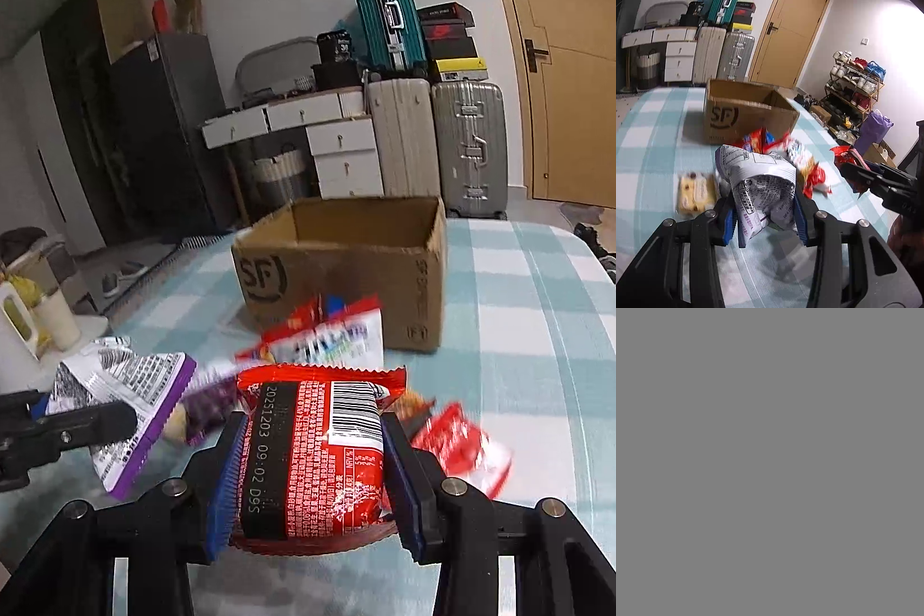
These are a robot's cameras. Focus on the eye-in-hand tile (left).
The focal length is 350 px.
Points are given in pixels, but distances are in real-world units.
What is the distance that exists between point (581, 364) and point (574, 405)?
59 millimetres

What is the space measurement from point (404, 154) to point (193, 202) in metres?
1.50

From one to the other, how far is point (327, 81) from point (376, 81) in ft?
1.01

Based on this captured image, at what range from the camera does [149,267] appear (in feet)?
7.60

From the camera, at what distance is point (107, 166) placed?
2.47m

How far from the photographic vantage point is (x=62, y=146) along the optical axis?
8.092 feet

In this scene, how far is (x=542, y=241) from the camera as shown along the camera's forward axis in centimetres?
48.8

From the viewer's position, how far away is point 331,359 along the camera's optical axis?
0.22 meters

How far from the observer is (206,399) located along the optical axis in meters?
0.27

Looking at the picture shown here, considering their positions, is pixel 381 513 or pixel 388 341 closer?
pixel 381 513

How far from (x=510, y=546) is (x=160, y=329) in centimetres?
50.9

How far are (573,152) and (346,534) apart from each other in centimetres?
300.6

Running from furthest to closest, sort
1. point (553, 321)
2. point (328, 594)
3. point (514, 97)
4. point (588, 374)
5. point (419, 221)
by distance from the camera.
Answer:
point (514, 97) → point (419, 221) → point (553, 321) → point (588, 374) → point (328, 594)

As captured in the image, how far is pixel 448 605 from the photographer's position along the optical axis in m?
0.04

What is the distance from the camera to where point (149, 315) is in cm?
53.3

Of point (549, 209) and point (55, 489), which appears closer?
point (55, 489)

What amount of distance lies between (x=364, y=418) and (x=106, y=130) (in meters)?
3.16

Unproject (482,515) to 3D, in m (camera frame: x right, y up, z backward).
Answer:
(0.039, -0.045, -0.058)

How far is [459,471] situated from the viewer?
192 millimetres

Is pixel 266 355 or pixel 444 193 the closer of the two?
pixel 266 355

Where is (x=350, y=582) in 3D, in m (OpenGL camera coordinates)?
(0.027, -0.173, -0.166)

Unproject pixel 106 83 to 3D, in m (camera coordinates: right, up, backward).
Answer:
(-1.612, 1.849, -1.981)

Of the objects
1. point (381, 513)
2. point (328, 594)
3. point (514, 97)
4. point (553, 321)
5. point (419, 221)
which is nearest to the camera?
point (381, 513)
